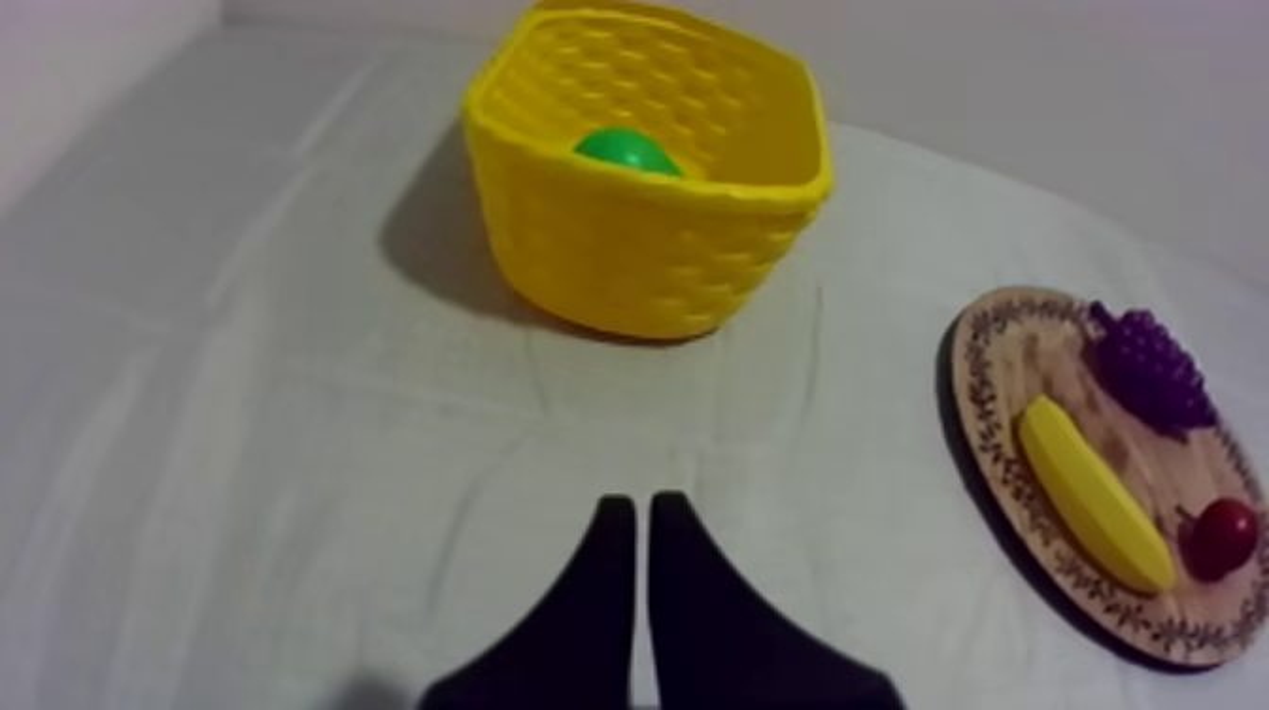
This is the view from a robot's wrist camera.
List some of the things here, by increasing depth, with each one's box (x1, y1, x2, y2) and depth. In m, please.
yellow basket: [463, 0, 831, 338], 0.346 m
yellow toy banana: [1020, 397, 1176, 593], 0.348 m
red toy cherry: [1184, 499, 1260, 582], 0.349 m
green ball: [574, 128, 682, 176], 0.437 m
purple toy grapes: [1090, 302, 1216, 438], 0.451 m
brown oval plate: [948, 287, 1269, 668], 0.477 m

